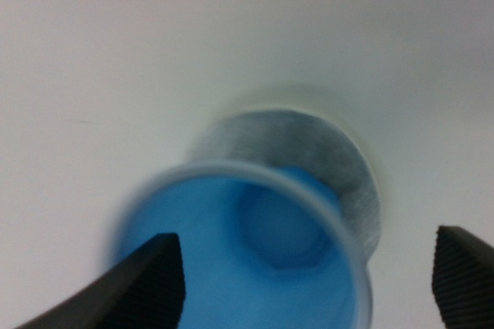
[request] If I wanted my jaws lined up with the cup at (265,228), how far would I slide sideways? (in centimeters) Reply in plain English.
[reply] The side-to-side move that centers the gripper on the cup at (265,228) is 1.7 centimetres left.
